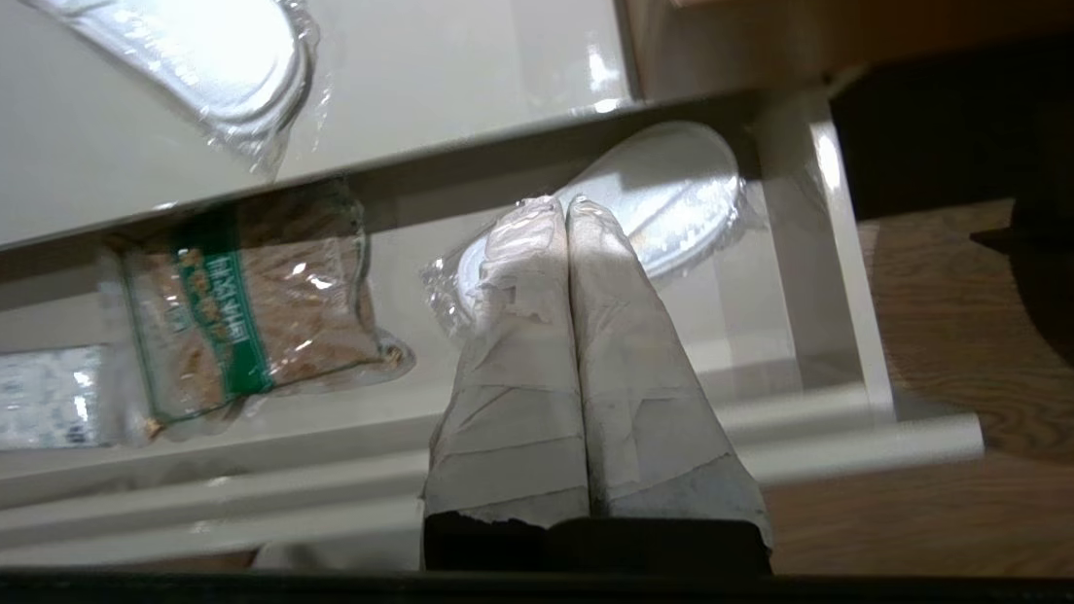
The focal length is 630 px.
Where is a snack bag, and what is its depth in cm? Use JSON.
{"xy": [248, 293], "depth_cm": 58.9}
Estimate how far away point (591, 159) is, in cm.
59.8
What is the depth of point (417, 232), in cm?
62.2
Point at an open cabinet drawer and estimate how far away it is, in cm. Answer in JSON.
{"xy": [817, 196], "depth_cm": 44.4}
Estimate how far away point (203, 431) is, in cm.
64.1
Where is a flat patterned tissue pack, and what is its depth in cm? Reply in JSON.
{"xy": [20, 399], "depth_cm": 63.6}
